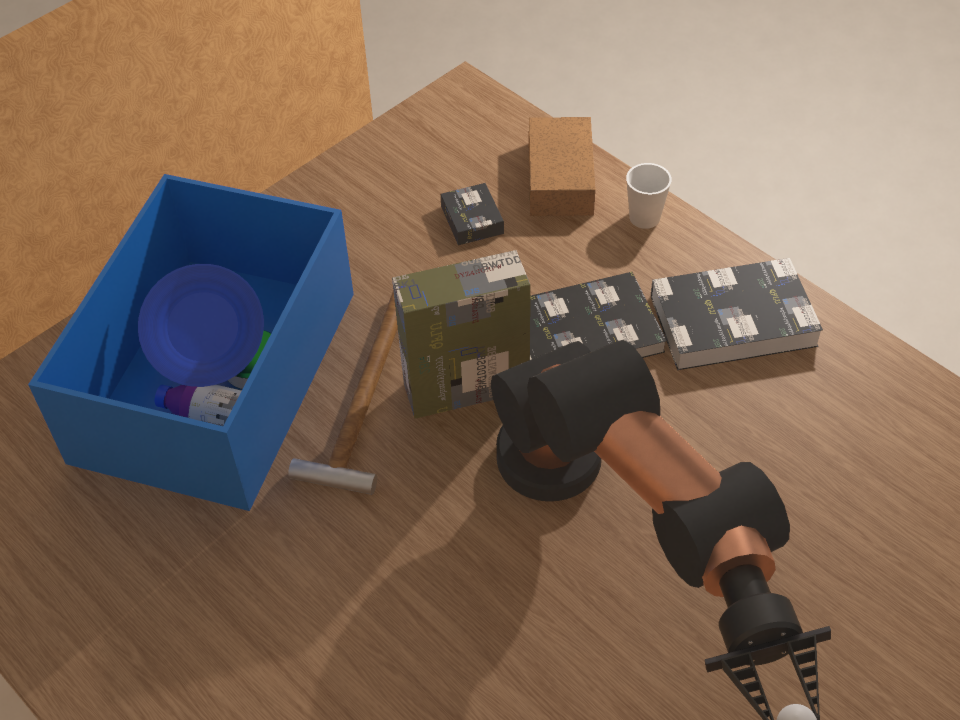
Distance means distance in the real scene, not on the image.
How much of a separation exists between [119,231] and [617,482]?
1.05m

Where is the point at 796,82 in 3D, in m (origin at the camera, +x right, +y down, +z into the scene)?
(0.741, -0.649, 3.113)

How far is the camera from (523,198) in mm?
2022

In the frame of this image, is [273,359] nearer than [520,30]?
Yes

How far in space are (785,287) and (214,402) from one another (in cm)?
79.4

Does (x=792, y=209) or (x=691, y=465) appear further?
(x=792, y=209)

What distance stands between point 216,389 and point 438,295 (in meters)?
0.33

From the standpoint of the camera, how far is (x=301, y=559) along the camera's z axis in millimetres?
1637

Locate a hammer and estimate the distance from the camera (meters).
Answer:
[353,421], 1.736 meters

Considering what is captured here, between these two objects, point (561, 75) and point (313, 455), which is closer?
point (313, 455)

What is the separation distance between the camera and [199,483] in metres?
1.67

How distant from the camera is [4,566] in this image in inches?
64.57

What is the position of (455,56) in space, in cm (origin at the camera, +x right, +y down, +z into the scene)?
(-5.9, -73.0, 320.1)

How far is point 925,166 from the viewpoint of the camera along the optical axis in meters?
2.93

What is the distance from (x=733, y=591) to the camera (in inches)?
54.76

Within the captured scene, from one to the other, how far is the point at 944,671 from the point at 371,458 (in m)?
0.74

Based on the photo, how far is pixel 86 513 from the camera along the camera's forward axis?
5.531ft

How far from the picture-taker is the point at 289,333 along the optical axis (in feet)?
5.52
